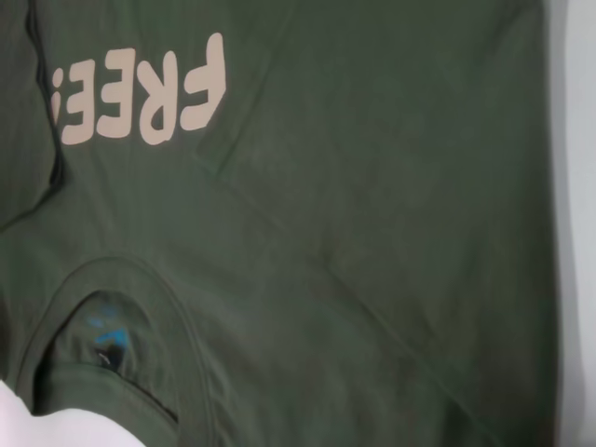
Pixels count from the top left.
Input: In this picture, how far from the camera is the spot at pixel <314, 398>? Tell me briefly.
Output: Depth: 9.5 inches.
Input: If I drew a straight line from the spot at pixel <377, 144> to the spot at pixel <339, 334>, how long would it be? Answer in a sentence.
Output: They're about 3.2 inches apart.
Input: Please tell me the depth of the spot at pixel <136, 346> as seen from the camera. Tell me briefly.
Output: Roughly 12.4 inches from the viewpoint.
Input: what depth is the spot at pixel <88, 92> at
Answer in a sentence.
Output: The depth is 14.2 inches.
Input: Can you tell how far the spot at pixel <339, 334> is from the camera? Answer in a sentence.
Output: That's 9.3 inches.
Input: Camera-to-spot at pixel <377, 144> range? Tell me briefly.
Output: Approximately 9.0 inches.
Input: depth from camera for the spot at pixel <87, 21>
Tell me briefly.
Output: Estimated at 14.4 inches.
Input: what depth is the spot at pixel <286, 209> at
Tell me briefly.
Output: Around 10.1 inches.
